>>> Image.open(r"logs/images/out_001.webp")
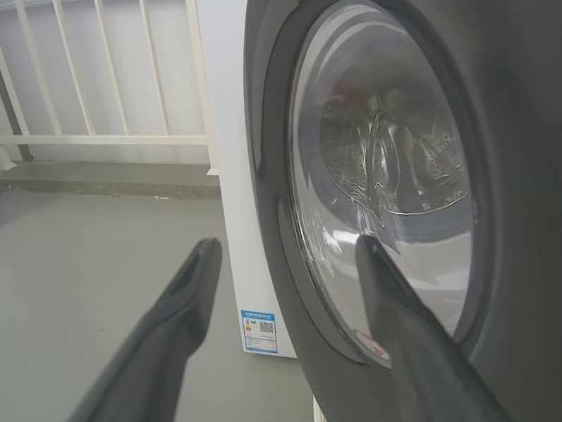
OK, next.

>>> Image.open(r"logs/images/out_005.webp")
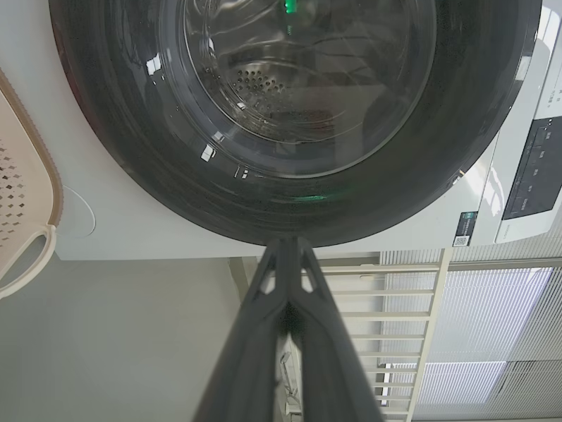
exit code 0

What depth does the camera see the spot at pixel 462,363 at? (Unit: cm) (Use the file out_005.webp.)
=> 191.3
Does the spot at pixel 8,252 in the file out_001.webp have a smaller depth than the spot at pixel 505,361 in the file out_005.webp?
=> yes
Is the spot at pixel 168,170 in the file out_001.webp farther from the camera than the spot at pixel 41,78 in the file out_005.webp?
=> yes
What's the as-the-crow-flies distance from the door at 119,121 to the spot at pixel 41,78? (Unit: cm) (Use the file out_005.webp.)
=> 11.8
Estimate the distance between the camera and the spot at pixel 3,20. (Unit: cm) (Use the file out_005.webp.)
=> 35.8
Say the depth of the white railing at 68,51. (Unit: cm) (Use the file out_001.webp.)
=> 123.9
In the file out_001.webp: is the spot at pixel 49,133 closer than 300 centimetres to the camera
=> yes
